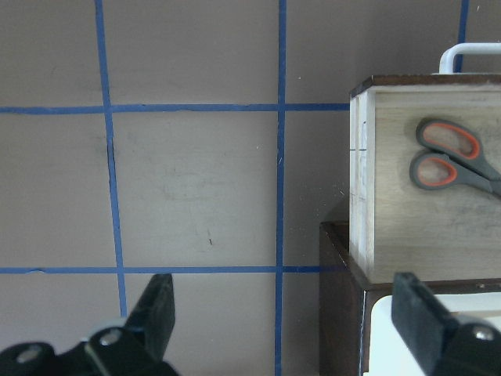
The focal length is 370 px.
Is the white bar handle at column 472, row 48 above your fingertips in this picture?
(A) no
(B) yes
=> B
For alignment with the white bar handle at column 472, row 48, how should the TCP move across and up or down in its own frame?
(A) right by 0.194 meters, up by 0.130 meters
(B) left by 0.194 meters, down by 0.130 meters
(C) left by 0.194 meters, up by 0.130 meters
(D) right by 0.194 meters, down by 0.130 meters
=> A
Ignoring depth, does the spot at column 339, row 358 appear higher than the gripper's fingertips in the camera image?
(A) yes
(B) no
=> B
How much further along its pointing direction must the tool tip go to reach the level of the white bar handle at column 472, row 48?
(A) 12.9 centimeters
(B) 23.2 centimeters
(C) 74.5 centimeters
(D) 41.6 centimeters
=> B
